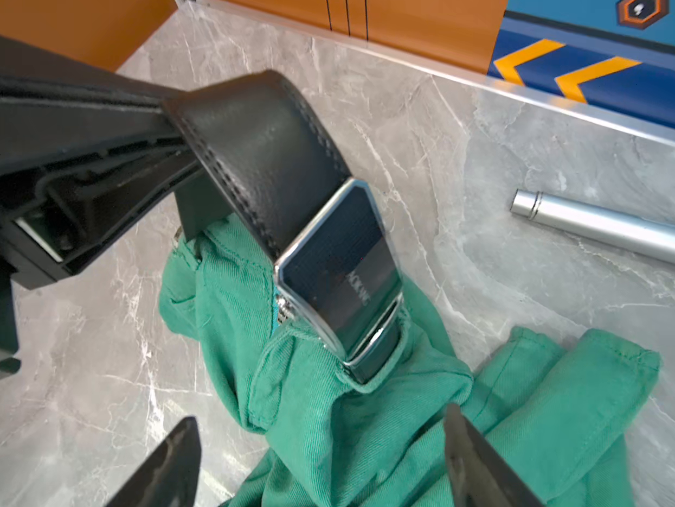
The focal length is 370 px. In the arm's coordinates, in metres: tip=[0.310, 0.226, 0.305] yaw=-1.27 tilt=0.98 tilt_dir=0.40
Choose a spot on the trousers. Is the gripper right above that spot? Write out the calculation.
Trousers: pixel (376, 461)
Going straight down, the gripper lands at: (368, 443)
Gap right in the image ≈ 0.005 m
Gap up in the image ≈ -0.010 m
Image right, in the arm's axes = (cos(yaw), sin(yaw)) = (cos(-1.27), sin(-1.27)) = (0.296, -0.955)
Image up, in the arm's axes = (-sin(yaw), cos(yaw)) = (0.955, 0.296)
Move = gap right · image right + gap up · image up = 0.005 · (0.296, -0.955) + (-0.010) · (0.955, 0.296) = (-0.008, -0.008) m
New position = tip + move = (0.310, 0.226) + (-0.008, -0.008) = (0.302, 0.218) m
Distance to move = √((-0.008)² + (-0.008)²) = 0.011 m
Lined up (within 0.02 m)? 0.011 < 0.02, so yes
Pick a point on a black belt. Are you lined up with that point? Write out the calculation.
Black belt: pixel (265, 146)
Going straight down, the gripper lands at: (368, 443)
Gap right in the image ≈ -0.015 m
Gap up in the image ≈ 0.073 m
Image right, in the arm's axes = (cos(yaw), sin(yaw)) = (cos(-1.27), sin(-1.27)) = (0.296, -0.955)
Image up, in the arm's axes = (-sin(yaw), cos(yaw)) = (0.955, 0.296)
Move = gap right · image right + gap up · image up = -0.015 · (0.296, -0.955) + 0.073 · (0.955, 0.296) = (0.065, 0.036) m
New position = tip + move = (0.310, 0.226) + (0.065, 0.036) = (0.375, 0.262) m
Distance to move = √(0.065² + 0.036²) = 0.074 m
Lined up (within 0.02 m)? 0.074 ≥ 0.02, so no
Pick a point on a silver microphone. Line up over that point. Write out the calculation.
Silver microphone: pixel (647, 241)
Going straight down, the gripper lands at: (368, 443)
Gap right in the image ≈ 0.283 m
Gap up in the image ≈ 0.166 m
Image right, in the arm's axes = (cos(yaw), sin(yaw)) = (cos(-1.27), sin(-1.27)) = (0.296, -0.955)
Image up, in the arm's axes = (-sin(yaw), cos(yaw)) = (0.955, 0.296)
Move = gap right · image right + gap up · image up = 0.283 · (0.296, -0.955) + 0.166 · (0.955, 0.296) = (0.242, -0.221) m
New position = tip + move = (0.310, 0.226) + (0.242, -0.221) = (0.552, 0.005) m
Distance to move = √(0.242² + (-0.221)²) = 0.328 m
Lined up before moving (within 0.02 m)? 0.328 ≥ 0.02, so no
